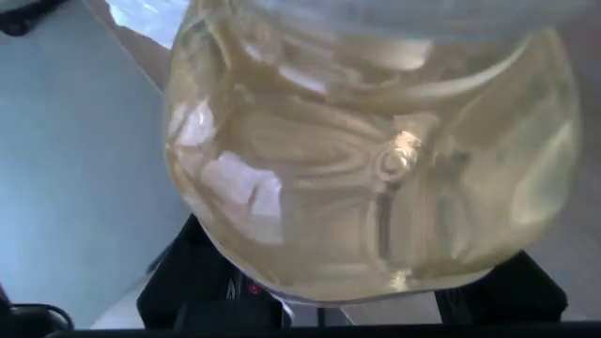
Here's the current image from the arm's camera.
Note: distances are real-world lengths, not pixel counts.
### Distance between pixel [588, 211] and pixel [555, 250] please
Around 2.0 in.

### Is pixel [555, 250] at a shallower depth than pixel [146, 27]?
yes

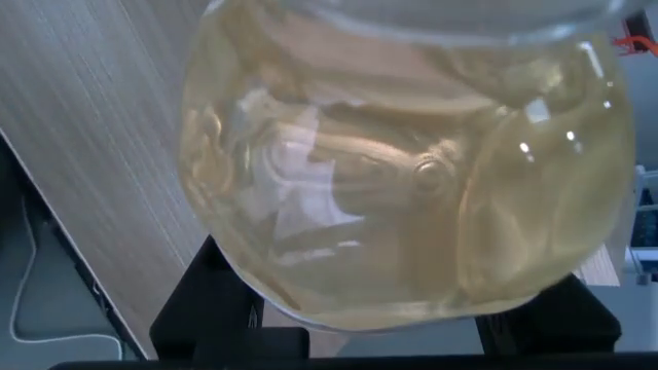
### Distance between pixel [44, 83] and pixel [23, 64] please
Around 0.8 in.

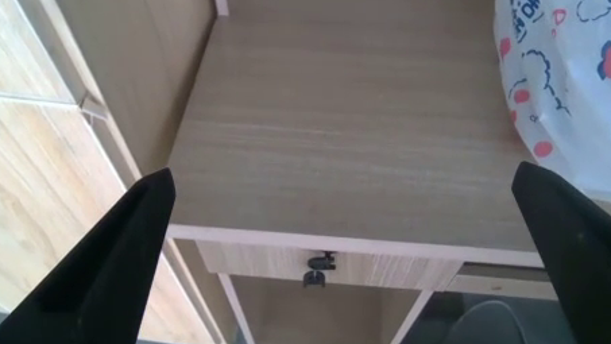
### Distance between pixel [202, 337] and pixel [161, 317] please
Around 4.8 in.

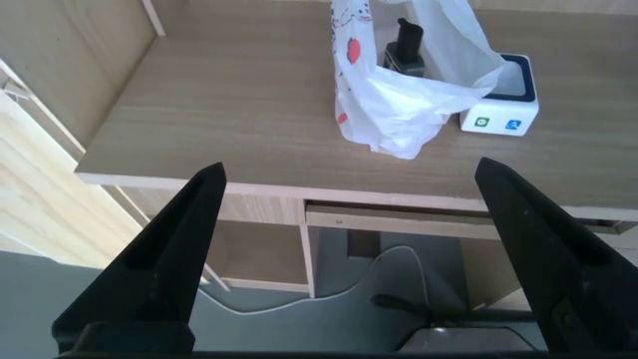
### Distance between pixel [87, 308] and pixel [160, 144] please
Around 17.7 in.

